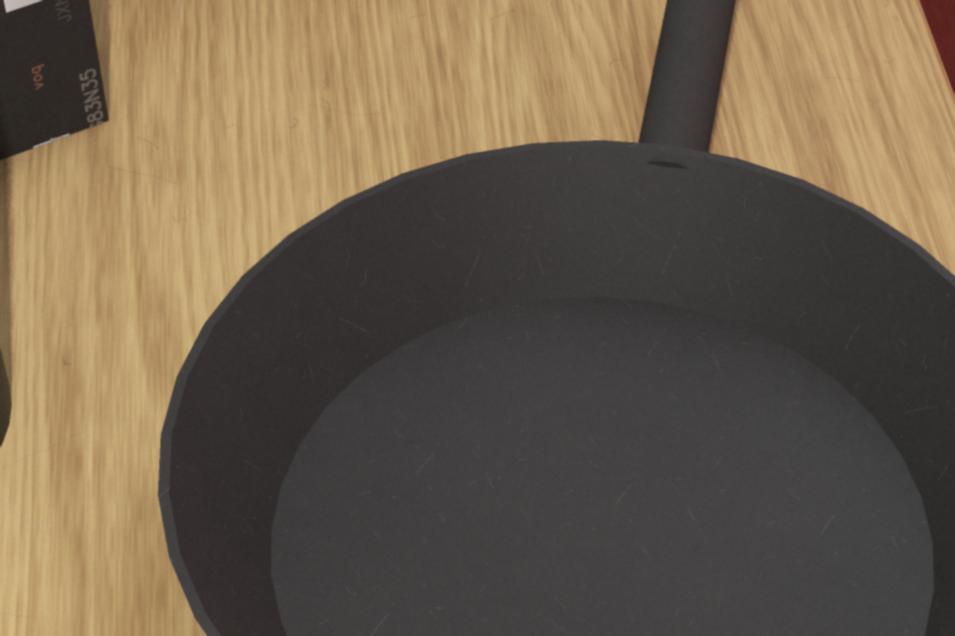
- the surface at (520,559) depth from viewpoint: 24.8 inches
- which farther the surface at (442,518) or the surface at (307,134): the surface at (307,134)
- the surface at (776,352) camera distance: 26.9 inches
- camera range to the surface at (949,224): 28.5 inches
